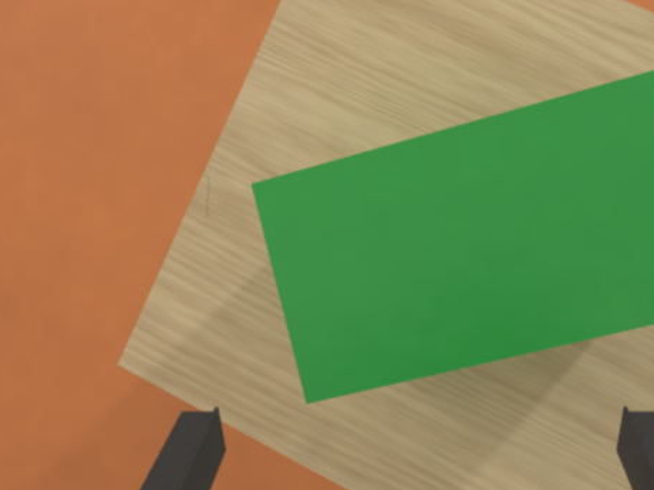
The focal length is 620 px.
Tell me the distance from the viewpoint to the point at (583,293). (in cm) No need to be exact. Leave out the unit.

14

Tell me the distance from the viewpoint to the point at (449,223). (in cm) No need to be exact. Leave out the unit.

15

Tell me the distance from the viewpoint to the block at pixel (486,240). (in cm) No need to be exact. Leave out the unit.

15

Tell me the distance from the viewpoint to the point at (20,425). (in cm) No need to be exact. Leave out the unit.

28

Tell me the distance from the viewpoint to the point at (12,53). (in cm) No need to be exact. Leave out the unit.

28

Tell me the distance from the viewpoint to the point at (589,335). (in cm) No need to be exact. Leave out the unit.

14

